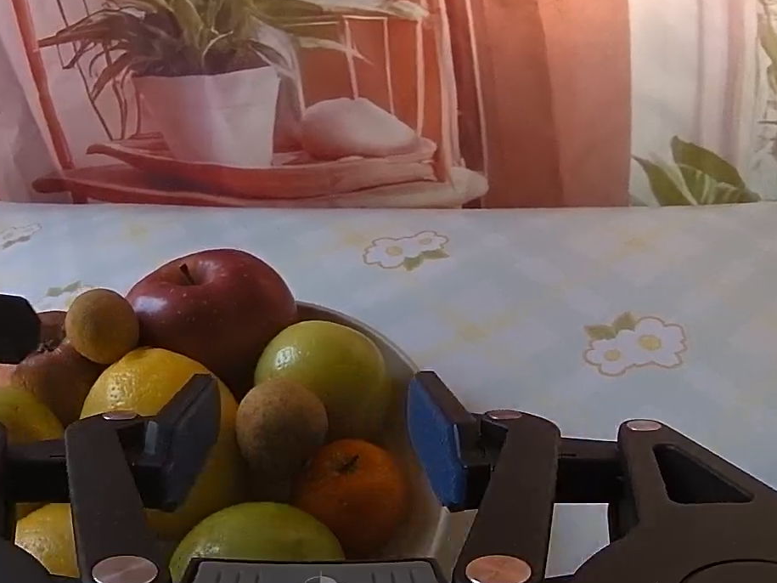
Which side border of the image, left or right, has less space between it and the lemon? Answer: Left.
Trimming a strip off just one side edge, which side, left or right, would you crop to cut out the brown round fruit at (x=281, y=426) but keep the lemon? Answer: Right.
